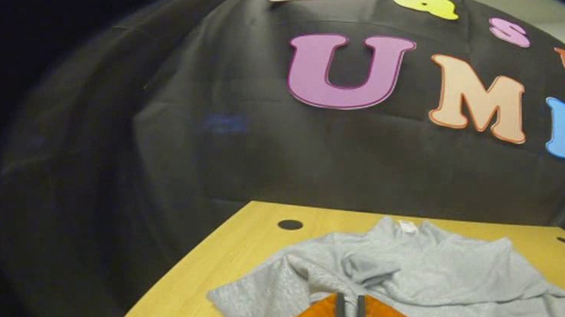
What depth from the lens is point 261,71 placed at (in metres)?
0.673

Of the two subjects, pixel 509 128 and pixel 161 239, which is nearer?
pixel 509 128

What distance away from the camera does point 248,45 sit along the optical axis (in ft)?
2.165

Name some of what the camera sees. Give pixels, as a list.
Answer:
- grey sweatshirt [432, 286]

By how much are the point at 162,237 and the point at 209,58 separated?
0.648m

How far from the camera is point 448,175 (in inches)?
22.52

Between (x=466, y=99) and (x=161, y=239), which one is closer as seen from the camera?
(x=466, y=99)

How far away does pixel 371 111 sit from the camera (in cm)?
64.1

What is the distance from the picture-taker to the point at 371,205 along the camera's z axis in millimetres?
667

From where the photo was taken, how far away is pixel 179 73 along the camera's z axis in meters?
0.659

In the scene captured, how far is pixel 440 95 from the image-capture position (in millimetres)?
571

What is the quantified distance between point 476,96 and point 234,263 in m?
0.783

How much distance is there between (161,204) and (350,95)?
678mm

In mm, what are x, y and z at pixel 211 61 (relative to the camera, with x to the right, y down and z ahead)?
(-238, -342, 669)

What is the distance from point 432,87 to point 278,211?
1.959ft

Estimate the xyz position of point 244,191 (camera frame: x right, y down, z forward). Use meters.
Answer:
(-0.118, 0.109, 0.725)

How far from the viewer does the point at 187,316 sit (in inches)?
9.18
